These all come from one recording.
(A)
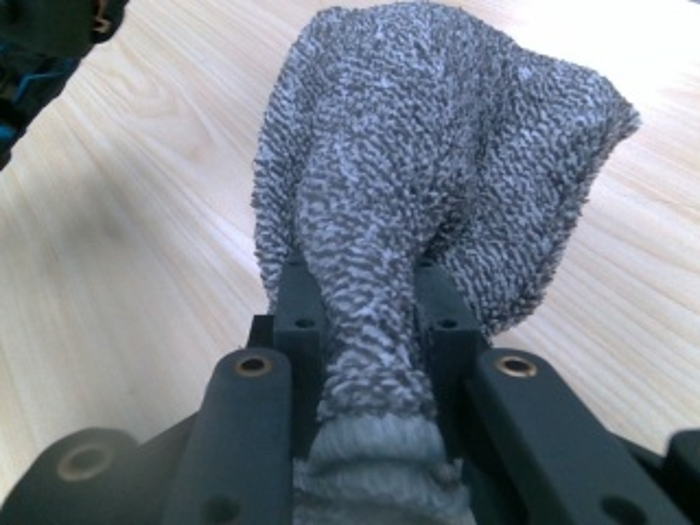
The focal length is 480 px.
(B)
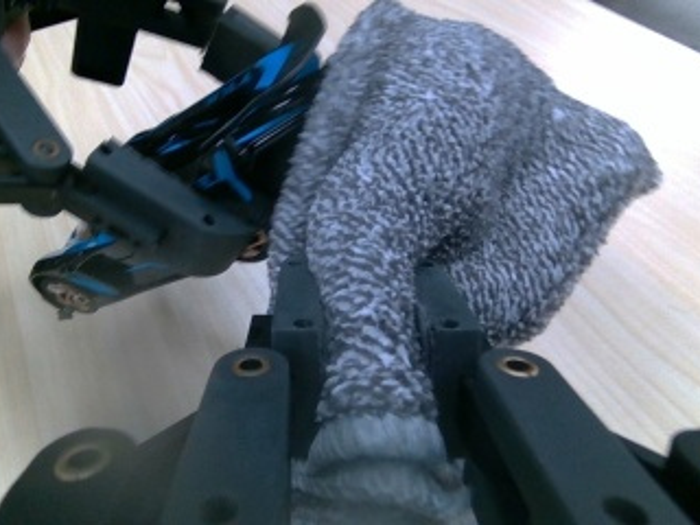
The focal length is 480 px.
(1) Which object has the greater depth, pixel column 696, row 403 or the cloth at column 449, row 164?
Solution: pixel column 696, row 403
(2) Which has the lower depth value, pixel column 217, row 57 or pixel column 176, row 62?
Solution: pixel column 217, row 57
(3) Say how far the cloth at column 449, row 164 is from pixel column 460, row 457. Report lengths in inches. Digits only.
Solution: 1.9
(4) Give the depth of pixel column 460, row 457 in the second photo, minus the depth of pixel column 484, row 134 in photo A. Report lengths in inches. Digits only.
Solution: -1.6
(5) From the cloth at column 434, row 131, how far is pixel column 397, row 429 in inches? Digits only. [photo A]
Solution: 2.3
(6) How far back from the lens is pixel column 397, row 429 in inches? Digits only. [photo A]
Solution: 2.8
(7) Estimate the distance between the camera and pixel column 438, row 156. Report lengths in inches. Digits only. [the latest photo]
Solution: 3.4
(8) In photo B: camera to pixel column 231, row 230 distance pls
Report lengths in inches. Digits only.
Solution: 4.3
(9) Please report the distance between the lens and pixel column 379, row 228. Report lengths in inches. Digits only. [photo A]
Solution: 3.5
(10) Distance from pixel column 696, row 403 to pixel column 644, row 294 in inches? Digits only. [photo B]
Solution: 2.2
